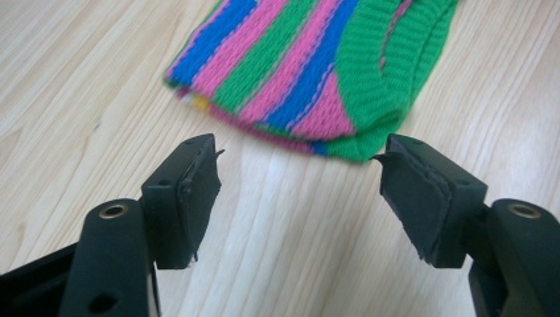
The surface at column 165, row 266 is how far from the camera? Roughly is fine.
It's about 8 cm away.
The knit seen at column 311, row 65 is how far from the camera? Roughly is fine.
It's about 16 cm away.
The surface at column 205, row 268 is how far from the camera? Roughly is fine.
It's about 14 cm away.
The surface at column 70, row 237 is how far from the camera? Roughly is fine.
It's about 17 cm away.
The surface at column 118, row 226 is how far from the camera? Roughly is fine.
It's about 7 cm away.
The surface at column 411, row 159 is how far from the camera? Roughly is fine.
It's about 9 cm away.
